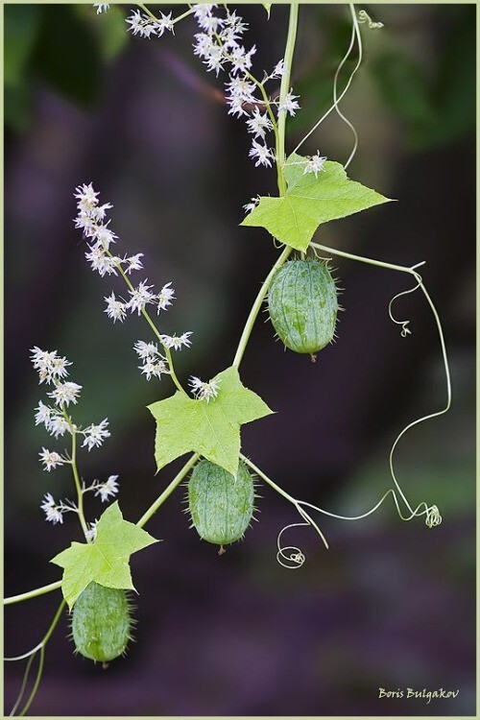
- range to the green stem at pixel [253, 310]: 509 millimetres.
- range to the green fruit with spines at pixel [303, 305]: 486 millimetres.
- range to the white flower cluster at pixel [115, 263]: 495 millimetres.
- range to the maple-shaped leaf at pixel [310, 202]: 492 millimetres.
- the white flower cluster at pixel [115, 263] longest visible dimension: 86 millimetres.
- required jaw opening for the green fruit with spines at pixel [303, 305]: 29 millimetres.
